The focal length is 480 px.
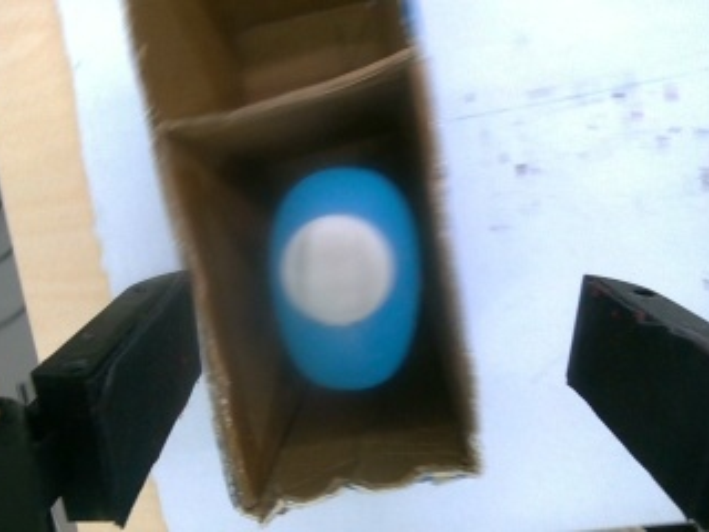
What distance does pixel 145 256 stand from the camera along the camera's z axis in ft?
1.13

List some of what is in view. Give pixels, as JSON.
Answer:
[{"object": "card divider", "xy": [286, 105]}, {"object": "white cap", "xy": [335, 269]}]

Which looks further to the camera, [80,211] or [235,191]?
[80,211]

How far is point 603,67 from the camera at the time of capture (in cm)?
31.3

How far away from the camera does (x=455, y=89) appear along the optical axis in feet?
1.05

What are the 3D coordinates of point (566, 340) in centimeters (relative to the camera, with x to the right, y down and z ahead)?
(14.1, 5.0, 32.7)

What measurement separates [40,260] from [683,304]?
1.504 ft

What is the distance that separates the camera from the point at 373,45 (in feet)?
1.05

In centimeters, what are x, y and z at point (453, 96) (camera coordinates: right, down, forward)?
(6.5, -11.2, 32.2)

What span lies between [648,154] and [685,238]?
0.196ft

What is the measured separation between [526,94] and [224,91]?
0.19 m

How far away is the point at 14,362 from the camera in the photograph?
1.09m

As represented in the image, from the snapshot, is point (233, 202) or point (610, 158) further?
point (610, 158)

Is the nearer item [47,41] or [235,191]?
[235,191]

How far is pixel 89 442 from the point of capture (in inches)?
2.52

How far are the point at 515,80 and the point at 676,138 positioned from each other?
108 mm

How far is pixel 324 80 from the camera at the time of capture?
0.32m

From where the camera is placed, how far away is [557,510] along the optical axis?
336mm
